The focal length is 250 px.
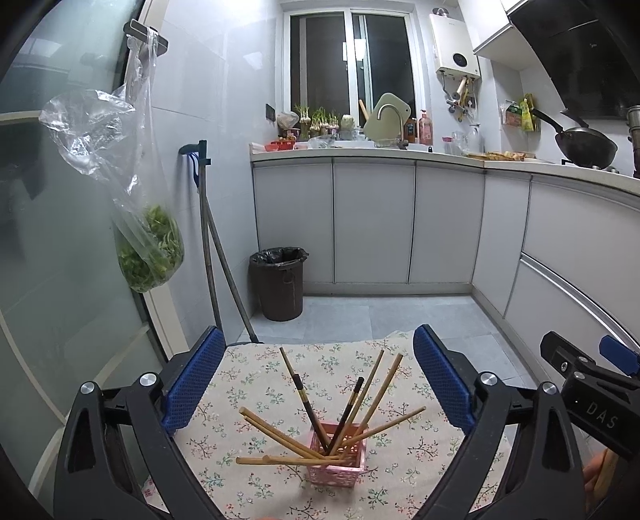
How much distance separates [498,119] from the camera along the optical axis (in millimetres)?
1084

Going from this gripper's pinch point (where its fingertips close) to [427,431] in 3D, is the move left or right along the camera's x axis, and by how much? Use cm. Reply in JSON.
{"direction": "right", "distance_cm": 19.3}

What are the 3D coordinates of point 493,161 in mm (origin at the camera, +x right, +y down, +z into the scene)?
(839, -486, 901)

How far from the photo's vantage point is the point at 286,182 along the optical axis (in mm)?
1164

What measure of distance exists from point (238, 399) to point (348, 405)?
26.5cm

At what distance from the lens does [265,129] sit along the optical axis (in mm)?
1293

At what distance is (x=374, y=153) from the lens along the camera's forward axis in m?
1.06

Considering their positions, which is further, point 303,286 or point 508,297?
point 303,286

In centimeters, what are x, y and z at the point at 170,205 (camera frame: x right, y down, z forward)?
(-20.2, -7.6, 28.1)

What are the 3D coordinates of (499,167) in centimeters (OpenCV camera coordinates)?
(83.3, -43.8, 85.7)

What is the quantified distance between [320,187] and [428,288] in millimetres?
804

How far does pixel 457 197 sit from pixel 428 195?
163mm

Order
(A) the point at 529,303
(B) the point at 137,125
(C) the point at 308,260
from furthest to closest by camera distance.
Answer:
(C) the point at 308,260
(A) the point at 529,303
(B) the point at 137,125

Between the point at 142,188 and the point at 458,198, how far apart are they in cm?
128.5

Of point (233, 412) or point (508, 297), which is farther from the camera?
point (508, 297)

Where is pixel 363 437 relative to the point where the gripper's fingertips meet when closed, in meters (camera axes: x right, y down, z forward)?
(0.054, 0.187, 0.120)

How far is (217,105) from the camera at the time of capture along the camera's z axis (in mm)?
736

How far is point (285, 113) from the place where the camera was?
148.7 centimetres

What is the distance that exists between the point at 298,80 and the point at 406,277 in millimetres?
1664

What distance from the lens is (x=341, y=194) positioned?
3.802 feet

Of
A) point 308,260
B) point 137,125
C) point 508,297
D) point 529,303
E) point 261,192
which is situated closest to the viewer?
point 137,125

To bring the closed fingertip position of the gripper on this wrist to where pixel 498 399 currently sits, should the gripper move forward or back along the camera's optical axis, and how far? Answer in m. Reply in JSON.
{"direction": "back", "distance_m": 0.084}

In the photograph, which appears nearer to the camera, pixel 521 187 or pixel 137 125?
pixel 137 125

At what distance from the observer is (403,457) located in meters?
0.29

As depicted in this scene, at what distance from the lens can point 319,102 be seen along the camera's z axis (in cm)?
159.7

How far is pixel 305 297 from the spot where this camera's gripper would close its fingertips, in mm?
1252

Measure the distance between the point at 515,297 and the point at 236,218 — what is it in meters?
1.27
